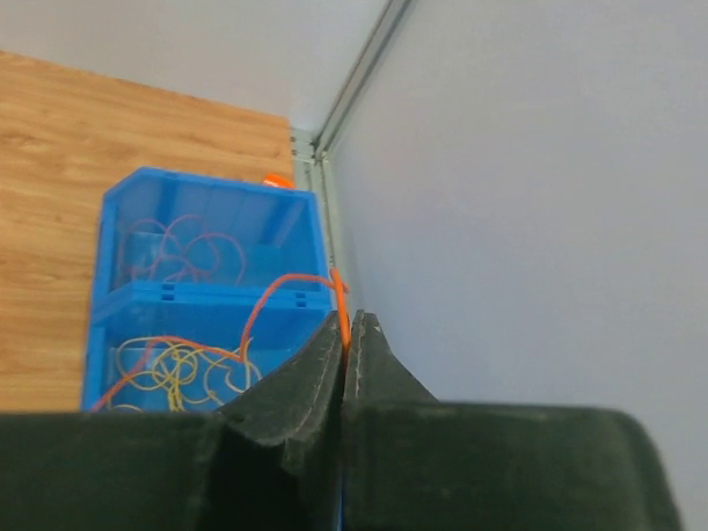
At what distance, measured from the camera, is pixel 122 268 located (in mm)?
574

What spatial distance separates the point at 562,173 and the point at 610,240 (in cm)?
7.5

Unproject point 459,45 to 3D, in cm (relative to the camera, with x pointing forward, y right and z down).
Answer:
(55.6, 12.0, -24.9)

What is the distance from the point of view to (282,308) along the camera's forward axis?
1.729ft

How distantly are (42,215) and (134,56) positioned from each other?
0.274 m

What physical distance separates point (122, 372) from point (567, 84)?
511 mm

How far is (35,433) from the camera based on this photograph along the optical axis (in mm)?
33

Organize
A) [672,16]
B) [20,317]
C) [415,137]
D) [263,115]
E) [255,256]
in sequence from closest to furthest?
[672,16] → [20,317] → [415,137] → [255,256] → [263,115]

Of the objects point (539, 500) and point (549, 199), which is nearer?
point (539, 500)

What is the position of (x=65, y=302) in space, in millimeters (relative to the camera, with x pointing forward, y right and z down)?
(545, -314, 40)

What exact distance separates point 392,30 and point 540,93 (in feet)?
1.091

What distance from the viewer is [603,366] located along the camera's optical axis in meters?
0.356

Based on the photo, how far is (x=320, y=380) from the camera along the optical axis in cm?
9.0

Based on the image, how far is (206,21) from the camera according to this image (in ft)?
2.219

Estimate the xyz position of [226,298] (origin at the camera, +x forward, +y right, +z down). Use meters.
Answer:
(0.502, -0.127, 0.033)

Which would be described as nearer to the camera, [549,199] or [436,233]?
[549,199]

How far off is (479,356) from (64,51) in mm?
679

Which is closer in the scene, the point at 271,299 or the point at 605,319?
the point at 605,319

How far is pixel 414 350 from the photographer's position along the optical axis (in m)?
0.579

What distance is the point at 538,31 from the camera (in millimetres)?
449

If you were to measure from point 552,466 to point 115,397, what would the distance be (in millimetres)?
558

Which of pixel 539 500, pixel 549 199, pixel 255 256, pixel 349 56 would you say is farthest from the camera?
pixel 349 56

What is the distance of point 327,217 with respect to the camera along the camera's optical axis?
815mm
